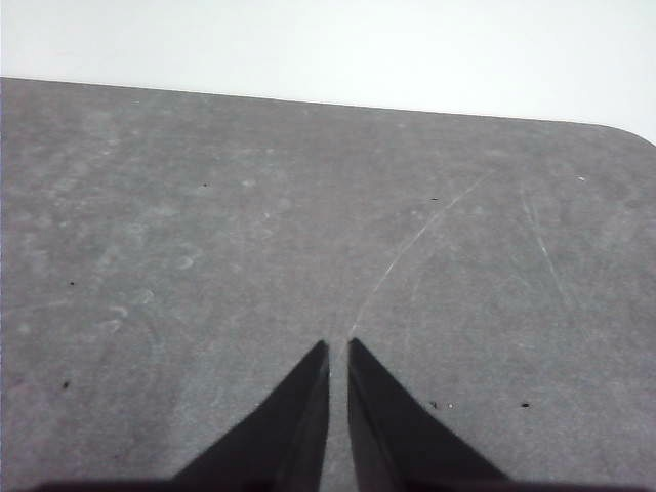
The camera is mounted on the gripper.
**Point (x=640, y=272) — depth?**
15.6in

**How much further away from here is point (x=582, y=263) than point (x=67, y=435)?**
6.9in

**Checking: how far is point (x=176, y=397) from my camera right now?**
9.7in

